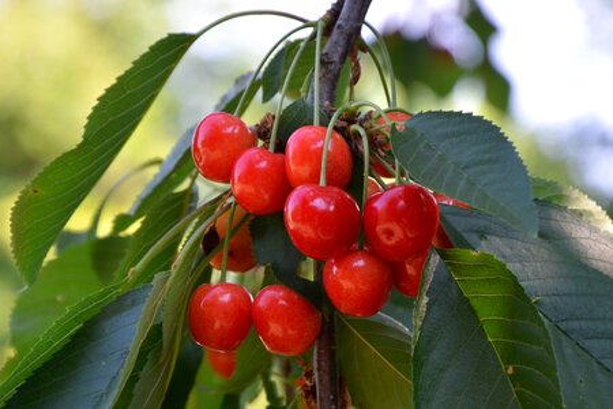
Query: the red cherry located at (322, 220) broader than 1 cm
a: Yes
b: No
Result: a
Query: need width of the cluster of red cherries
a: 2.2 cm
b: 13.7 cm
c: 4.1 cm
d: 7.5 cm
Result: d
Query: Range to the cherry stem located at (285, 90)?
a: 17.2 cm
b: 44.4 cm
c: 10.8 cm
d: 27.7 cm
Result: b
Query: Find the depth of the green leaf located at (90, 154).
a: 73.2 cm
b: 22.5 cm
c: 49.5 cm
d: 33.4 cm
Result: c
